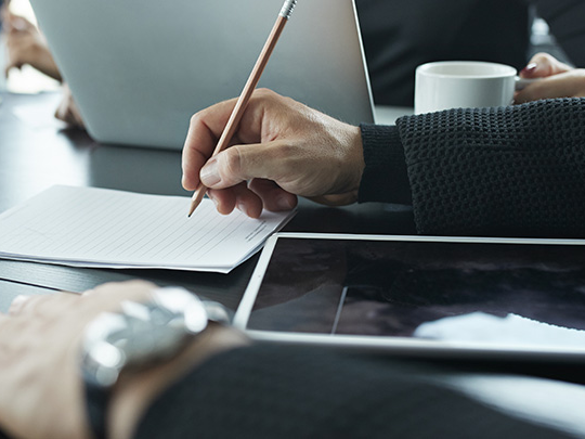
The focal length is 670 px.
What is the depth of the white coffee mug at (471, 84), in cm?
82.8
